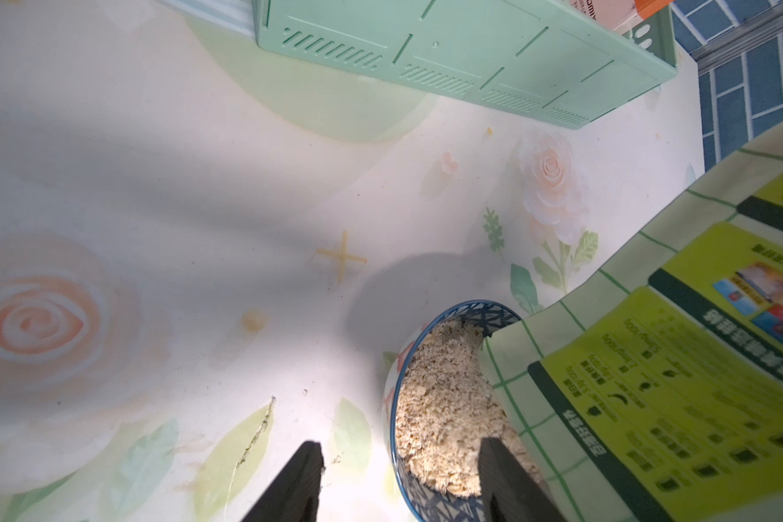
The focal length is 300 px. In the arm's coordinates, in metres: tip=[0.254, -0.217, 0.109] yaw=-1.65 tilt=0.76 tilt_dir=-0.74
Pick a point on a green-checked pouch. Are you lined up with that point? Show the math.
Green-checked pouch: at (674, 359)
Where the gripper would land, going straight down: (318, 380)
Offset right in the image ≈ 0.122 m
Offset up in the image ≈ 0.020 m
Image right, in the arm's axes = (cos(yaw), sin(yaw)) = (cos(-1.65), sin(-1.65)) = (-0.079, -0.997)
Image up, in the arm's axes = (-sin(yaw), cos(yaw)) = (0.997, -0.079)
Move = offset right · image right + offset up · image up = 0.122 · (-0.079, -0.997) + 0.020 · (0.997, -0.079) = (0.010, -0.123) m
New position = tip + move = (0.254, -0.217) + (0.010, -0.123) = (0.264, -0.340) m
Distance to move = √(0.010² + (-0.123)²) = 0.123 m
Lined up (within 0.02 m)? 0.123 ≥ 0.02, so no
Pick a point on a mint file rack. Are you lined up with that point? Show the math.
Mint file rack: at (444, 47)
Where the gripper would land, going straight down: (318, 380)
Offset right in the image ≈ 0.062 m
Offset up in the image ≈ 0.195 m
Image right, in the arm's axes = (cos(yaw), sin(yaw)) = (cos(-1.65), sin(-1.65)) = (-0.079, -0.997)
Image up, in the arm's axes = (-sin(yaw), cos(yaw)) = (0.997, -0.079)
Move = offset right · image right + offset up · image up = 0.062 · (-0.079, -0.997) + 0.195 · (0.997, -0.079) = (0.190, -0.077) m
New position = tip + move = (0.254, -0.217) + (0.190, -0.077) = (0.444, -0.294) m
Distance to move = √(0.190² + (-0.077)²) = 0.205 m
Lined up (within 0.02 m)? 0.205 ≥ 0.02, so no
